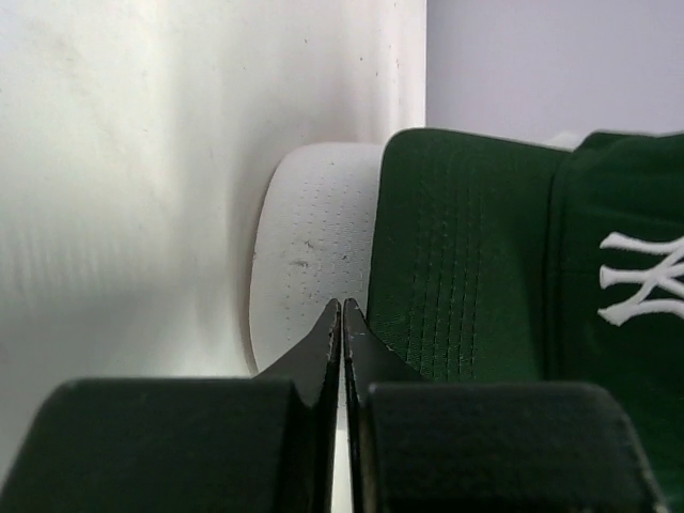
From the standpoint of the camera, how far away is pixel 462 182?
164mm

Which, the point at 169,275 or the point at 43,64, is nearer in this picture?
the point at 43,64

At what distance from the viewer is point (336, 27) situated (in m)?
0.265

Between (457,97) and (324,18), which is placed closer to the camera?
(324,18)

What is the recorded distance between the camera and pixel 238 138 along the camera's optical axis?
0.553 feet

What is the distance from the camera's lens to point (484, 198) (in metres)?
0.163

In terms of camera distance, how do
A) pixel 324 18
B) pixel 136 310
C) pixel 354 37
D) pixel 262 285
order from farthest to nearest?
pixel 354 37 → pixel 324 18 → pixel 262 285 → pixel 136 310

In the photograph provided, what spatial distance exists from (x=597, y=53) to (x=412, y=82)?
0.973ft

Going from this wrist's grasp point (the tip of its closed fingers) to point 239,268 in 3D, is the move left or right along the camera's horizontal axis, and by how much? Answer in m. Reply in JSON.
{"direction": "left", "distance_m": 0.042}

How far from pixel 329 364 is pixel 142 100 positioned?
0.096 metres

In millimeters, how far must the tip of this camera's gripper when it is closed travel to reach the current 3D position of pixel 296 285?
29

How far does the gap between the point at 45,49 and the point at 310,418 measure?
107 mm

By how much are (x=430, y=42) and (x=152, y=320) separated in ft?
2.152

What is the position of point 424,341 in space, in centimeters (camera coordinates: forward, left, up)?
(15.6, -3.0, -3.1)

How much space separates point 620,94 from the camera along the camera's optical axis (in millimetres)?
576

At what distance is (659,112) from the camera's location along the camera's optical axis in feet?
1.854

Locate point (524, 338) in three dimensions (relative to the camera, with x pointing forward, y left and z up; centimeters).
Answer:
(16.3, -7.0, -3.1)

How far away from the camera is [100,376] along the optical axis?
0.114 m

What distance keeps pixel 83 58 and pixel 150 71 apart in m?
0.022

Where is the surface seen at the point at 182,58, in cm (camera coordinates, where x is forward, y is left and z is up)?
(13.7, 5.4, 6.7)

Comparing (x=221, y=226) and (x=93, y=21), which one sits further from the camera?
(x=221, y=226)

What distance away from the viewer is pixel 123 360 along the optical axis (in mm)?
119

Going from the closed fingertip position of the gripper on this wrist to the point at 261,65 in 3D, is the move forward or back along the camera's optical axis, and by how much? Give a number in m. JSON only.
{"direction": "forward", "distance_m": 0.033}

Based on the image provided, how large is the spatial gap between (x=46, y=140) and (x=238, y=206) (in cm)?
7.9

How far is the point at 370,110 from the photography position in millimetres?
338

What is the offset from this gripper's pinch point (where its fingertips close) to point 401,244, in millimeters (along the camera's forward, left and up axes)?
(11, -23, 24)

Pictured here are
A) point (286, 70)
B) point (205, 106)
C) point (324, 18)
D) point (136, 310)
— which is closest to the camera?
point (136, 310)
